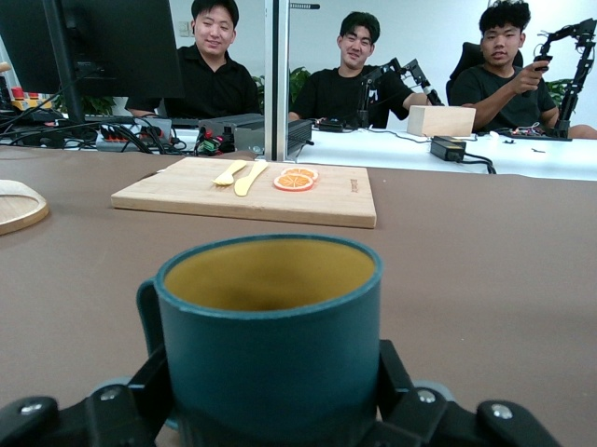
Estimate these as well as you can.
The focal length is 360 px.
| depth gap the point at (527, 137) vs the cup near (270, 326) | 113.4 cm. |
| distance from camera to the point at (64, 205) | 45.9 cm. |
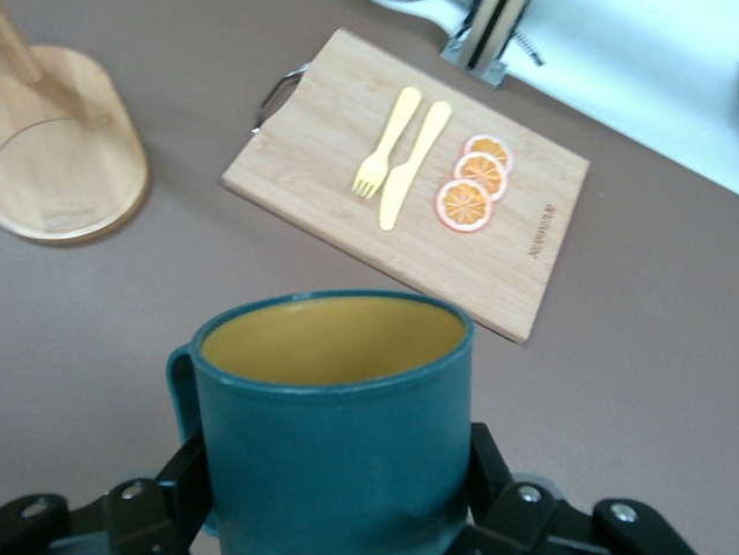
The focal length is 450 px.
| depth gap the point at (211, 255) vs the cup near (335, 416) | 31.9 cm. |
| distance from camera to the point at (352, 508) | 10.4 cm. |
